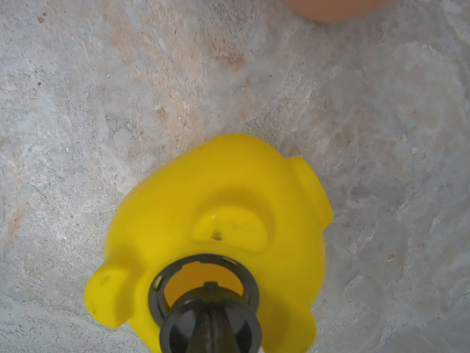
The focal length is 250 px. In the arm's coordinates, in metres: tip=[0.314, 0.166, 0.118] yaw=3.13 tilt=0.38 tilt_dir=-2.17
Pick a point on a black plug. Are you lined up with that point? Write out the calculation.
Black plug: pixel (173, 331)
Going straight down, the gripper lands at: (181, 223)
Offset right in the picture ≈ -0.014 m
Offset up in the picture ≈ -0.002 m
Picture right, in the arm's axes = (cos(yaw), sin(yaw)) = (cos(3.13), sin(3.13)) = (-1.000, 0.012)
Picture up, in the arm's axes = (-sin(yaw), cos(yaw)) = (-0.012, -1.000)
Move = offset right × picture right + offset up × picture up = -0.014 × (-1.000, 0.012) + (-0.002) × (-0.012, -1.000) = (0.014, 0.002) m
New position = tip + move = (0.314, 0.166) + (0.014, 0.002) = (0.328, 0.168) m
Distance to move = √(0.014² + 0.002²) = 0.014 m
Lined up (within 0.02 m)? 0.014 < 0.02, so yes
